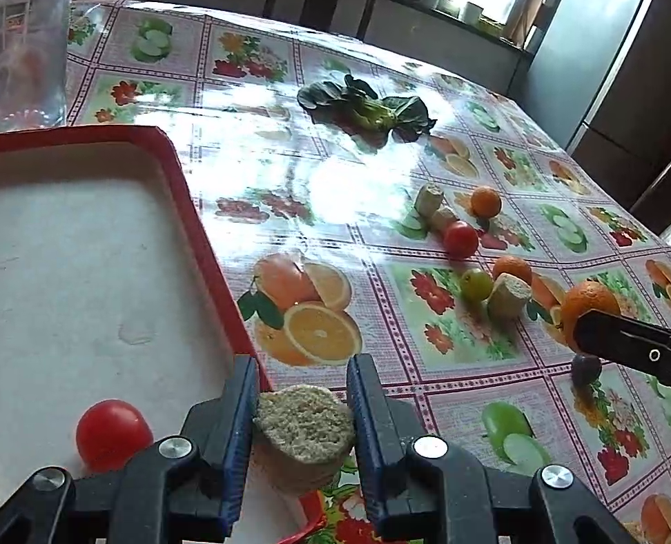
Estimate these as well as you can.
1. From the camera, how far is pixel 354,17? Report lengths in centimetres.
145 centimetres.
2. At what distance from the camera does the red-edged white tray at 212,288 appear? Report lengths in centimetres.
23 centimetres.
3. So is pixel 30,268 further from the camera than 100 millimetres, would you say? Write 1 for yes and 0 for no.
1
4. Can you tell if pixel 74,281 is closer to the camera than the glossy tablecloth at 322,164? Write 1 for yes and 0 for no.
1
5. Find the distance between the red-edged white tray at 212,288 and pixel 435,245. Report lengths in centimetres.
21 centimetres.
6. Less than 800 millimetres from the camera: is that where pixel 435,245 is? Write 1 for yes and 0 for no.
1
